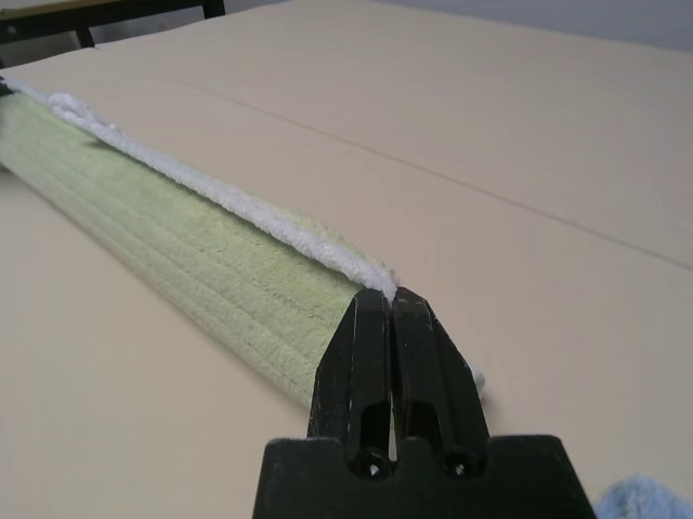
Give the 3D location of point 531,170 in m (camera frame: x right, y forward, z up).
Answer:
(0.148, 0.332, 0.069)

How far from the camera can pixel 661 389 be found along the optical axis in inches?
7.37

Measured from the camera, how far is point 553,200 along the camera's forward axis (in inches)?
11.80

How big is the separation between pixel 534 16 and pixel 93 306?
0.73m

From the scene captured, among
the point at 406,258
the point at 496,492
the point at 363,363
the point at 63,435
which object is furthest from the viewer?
the point at 406,258

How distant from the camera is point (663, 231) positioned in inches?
10.72

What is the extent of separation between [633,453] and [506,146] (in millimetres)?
261

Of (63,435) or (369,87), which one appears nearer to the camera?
(63,435)

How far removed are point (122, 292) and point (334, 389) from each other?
19.3 cm

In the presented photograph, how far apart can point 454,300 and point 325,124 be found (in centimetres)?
23.5

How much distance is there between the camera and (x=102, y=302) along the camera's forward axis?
0.755ft

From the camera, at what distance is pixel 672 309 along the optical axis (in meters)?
0.22

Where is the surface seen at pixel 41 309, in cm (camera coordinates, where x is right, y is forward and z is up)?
(-16.2, 22.8, -2.7)

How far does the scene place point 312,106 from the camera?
1.408 feet

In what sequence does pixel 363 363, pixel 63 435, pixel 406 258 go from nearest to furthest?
pixel 363 363
pixel 63 435
pixel 406 258

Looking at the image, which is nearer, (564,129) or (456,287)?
(456,287)

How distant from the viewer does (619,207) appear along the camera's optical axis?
0.963 feet

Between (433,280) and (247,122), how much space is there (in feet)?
0.84

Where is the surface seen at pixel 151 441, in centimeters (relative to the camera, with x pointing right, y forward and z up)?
(-7.8, 17.4, -7.5)

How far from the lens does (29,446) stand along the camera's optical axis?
174 mm

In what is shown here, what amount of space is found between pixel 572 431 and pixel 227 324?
157 mm

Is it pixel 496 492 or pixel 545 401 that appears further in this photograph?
pixel 545 401

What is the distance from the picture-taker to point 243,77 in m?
0.50
